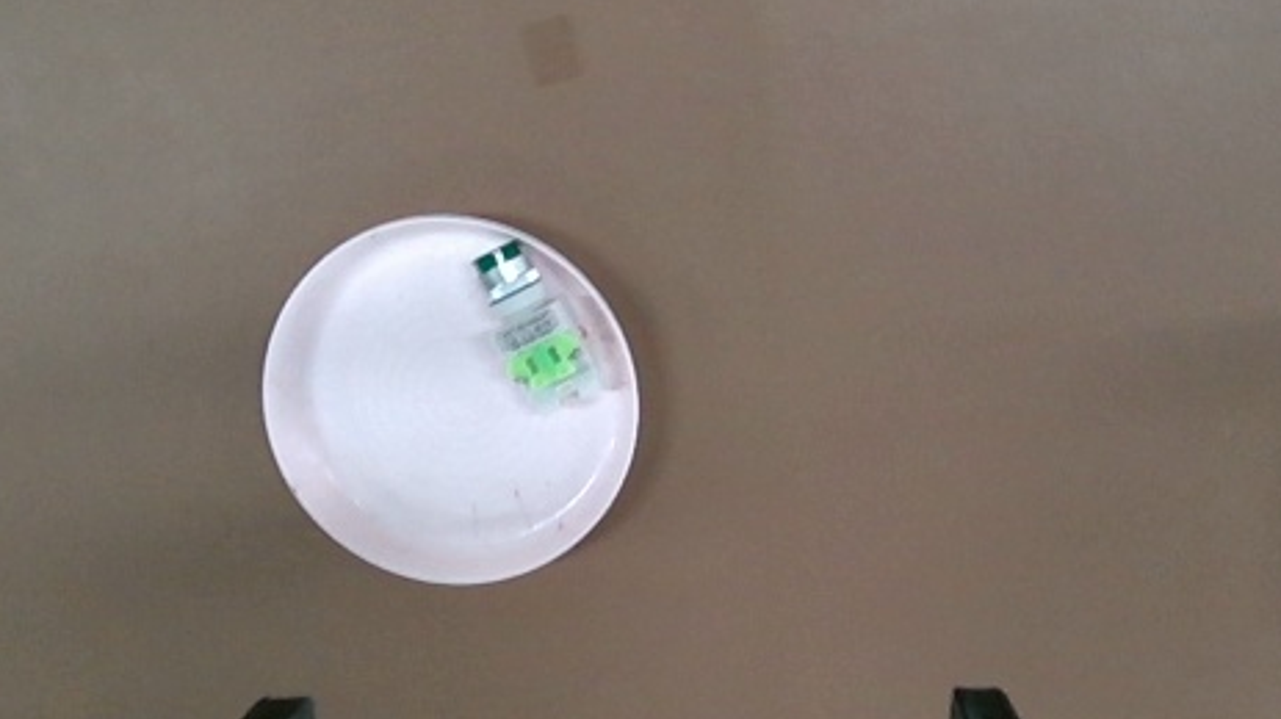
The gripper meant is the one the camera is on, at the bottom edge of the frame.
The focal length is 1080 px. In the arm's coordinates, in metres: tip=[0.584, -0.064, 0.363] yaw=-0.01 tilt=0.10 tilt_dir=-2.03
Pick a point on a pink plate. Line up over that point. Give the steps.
Pink plate: pixel (385, 465)
Spot straight below the gripper: (719, 306)
Offset right in the picture: about -0.171 m
Offset up in the picture: about -0.080 m
Picture right, in the arm's axes = (cos(yaw), sin(yaw)) = (cos(-0.01), sin(-0.01)) = (1.000, -0.010)
Picture up, in the arm's axes = (-sin(yaw), cos(yaw)) = (0.010, 1.000)
Move = offset right * picture right + offset up * picture up = -0.171 * (1.000, -0.010) + (-0.080) * (0.010, 1.000) = (-0.172, -0.078) m
New position = tip + move = (0.584, -0.064) + (-0.172, -0.078) = (0.412, -0.142) m
Distance to move = sqrt((-0.172)^2 + (-0.078)^2) = 0.189 m
Lined up to begin with (within 0.02 m)? 0.189 >= 0.02, so no
